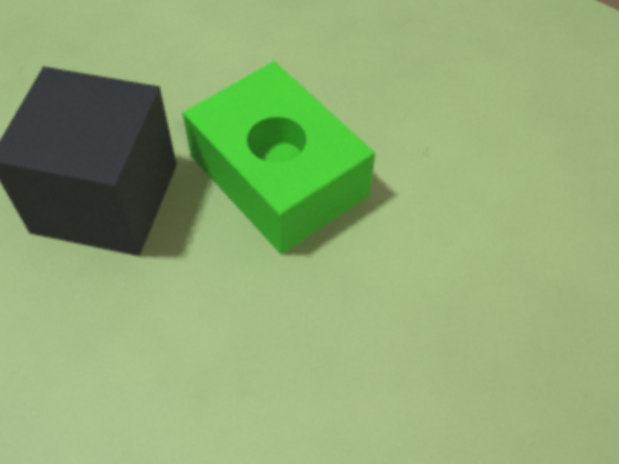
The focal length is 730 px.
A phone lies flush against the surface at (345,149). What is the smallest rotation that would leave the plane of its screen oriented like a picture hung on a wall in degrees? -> 90 deg
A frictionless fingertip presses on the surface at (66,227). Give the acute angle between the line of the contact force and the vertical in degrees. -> 90 deg
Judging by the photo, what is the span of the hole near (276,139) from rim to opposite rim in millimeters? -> 22 mm
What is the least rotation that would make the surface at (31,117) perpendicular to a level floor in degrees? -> 90 deg
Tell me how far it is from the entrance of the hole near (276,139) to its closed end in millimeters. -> 15 mm
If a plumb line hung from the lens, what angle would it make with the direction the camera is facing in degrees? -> 33 deg
